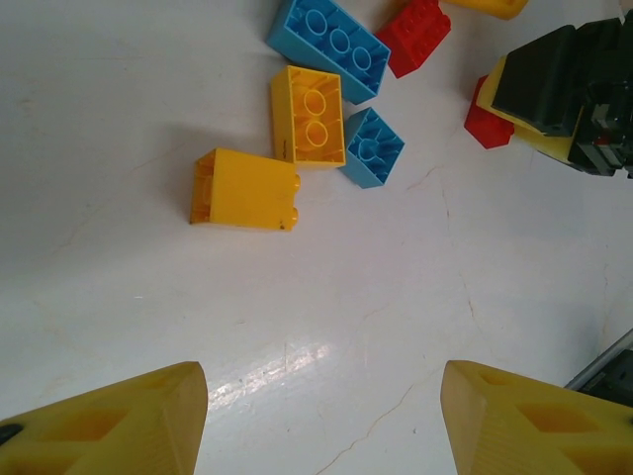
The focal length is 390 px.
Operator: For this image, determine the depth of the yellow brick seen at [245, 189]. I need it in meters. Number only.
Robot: 0.167
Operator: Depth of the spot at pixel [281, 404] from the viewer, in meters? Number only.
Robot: 0.210
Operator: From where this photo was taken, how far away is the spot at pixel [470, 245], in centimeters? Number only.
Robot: 29.9
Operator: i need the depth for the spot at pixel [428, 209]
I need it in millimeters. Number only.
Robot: 274
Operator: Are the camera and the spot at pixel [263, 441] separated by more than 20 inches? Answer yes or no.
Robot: No.
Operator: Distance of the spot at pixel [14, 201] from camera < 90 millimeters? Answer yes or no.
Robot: No.
